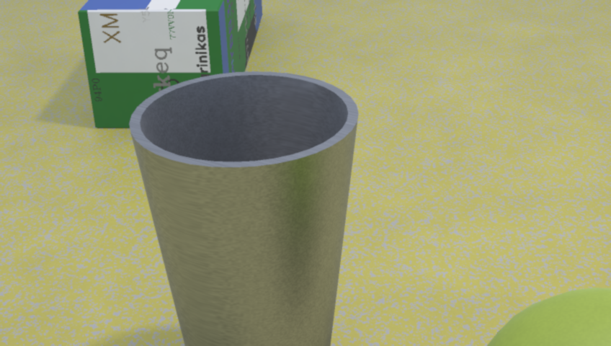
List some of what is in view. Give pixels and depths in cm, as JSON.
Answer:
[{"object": "box", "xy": [160, 47], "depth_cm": 44.4}]

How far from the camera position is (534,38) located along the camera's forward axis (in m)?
0.574

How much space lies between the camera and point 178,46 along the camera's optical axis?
1.455 ft

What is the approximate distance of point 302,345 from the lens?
269 mm

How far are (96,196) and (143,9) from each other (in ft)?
0.323

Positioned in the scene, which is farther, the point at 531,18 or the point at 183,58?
the point at 531,18

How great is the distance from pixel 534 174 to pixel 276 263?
204 mm

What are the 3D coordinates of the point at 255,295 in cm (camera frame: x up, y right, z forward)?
(-3.5, -1.4, 25.1)

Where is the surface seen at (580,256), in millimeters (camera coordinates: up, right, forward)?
(-33, 110, 352)

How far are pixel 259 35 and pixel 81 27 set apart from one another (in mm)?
172

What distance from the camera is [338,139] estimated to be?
0.239 metres

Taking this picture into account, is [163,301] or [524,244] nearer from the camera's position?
[163,301]

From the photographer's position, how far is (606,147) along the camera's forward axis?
0.435 metres

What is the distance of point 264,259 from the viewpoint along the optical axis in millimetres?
244

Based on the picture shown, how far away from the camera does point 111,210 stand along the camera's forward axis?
392 mm

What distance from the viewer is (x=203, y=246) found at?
244 mm

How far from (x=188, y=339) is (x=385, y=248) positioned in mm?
111

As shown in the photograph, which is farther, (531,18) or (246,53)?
(531,18)
